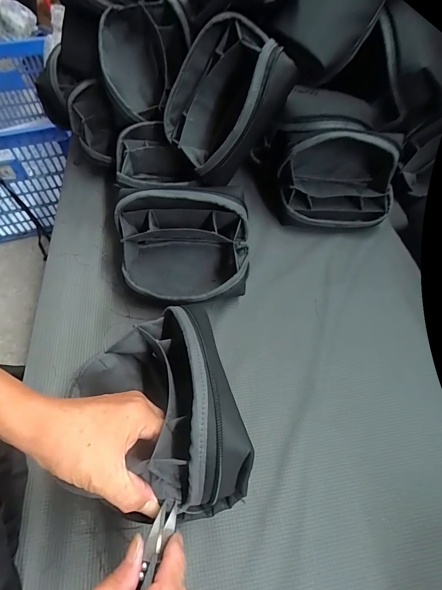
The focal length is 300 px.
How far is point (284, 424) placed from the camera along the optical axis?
13.60 inches

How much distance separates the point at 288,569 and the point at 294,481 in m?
0.070

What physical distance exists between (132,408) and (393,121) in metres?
0.520

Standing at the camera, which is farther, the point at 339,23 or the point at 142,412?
the point at 339,23

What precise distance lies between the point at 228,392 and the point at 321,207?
1.139ft

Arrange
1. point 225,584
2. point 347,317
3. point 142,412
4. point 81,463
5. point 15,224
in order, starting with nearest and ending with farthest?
point 81,463 → point 142,412 → point 225,584 → point 347,317 → point 15,224

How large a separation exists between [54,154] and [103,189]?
3.401 feet

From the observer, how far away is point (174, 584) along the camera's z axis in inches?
6.90

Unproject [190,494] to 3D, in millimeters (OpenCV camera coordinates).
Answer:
(-21, 135, 207)

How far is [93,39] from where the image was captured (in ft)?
1.658

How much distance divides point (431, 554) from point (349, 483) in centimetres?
8.7

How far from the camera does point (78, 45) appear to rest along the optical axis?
535 mm

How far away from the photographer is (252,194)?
517 millimetres

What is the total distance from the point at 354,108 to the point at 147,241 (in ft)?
1.133

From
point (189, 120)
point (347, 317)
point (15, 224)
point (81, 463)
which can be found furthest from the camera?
point (15, 224)

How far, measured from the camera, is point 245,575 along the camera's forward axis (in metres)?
0.275

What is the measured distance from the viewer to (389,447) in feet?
1.123

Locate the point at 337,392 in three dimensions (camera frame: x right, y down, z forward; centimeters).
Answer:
(14.5, 12.2, 38.0)

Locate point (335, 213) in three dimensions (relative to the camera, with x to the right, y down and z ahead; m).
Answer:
(0.178, -0.127, 0.472)

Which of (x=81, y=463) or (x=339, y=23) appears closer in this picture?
(x=81, y=463)

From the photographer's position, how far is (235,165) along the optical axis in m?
0.387

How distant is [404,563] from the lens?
11.34 inches
